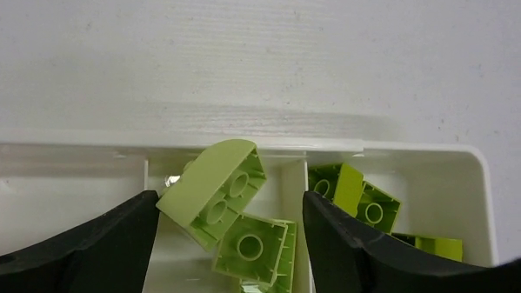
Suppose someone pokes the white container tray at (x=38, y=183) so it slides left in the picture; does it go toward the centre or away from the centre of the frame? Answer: Away from the centre.
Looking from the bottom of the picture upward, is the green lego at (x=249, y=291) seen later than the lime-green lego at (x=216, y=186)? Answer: No.
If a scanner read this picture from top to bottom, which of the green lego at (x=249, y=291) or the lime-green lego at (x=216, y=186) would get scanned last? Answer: The green lego.
